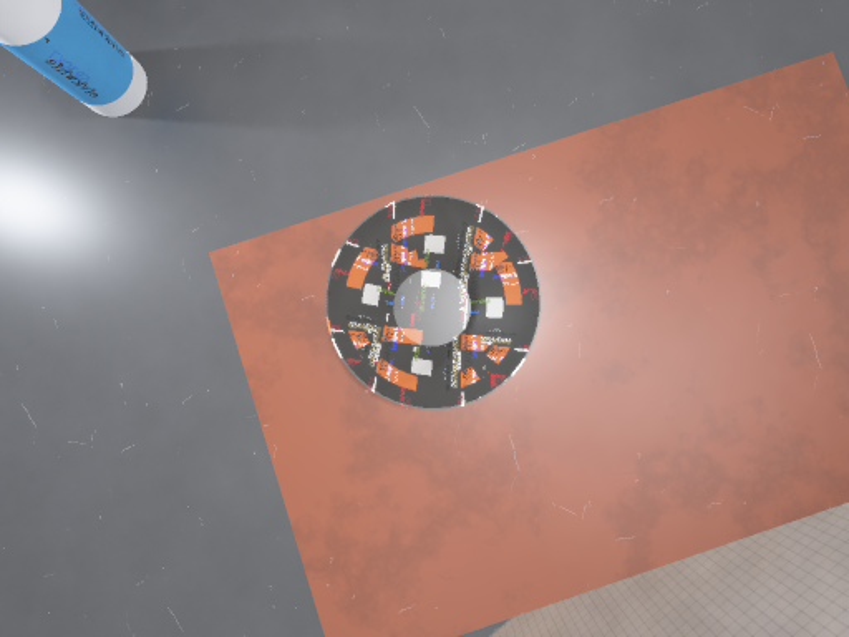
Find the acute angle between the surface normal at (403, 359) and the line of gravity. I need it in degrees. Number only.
48

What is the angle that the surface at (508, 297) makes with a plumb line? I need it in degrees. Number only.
39

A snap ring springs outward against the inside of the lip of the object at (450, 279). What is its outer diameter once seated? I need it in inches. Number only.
5

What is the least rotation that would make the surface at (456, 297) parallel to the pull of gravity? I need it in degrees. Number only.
90

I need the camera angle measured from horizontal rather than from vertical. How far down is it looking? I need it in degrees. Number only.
86

